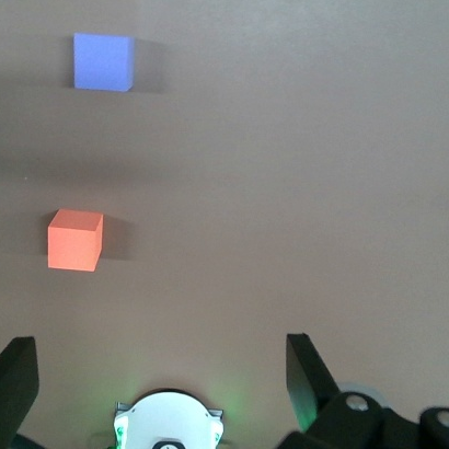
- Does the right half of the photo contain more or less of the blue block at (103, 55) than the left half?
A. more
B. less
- B
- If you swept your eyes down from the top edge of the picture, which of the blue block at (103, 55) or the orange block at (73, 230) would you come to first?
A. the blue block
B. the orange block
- A
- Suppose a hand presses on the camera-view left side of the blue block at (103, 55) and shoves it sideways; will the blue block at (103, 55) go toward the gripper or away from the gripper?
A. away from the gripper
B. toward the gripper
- B
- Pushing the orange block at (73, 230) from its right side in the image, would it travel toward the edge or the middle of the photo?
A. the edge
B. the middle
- A
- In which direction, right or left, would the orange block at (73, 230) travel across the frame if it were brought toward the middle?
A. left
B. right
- B
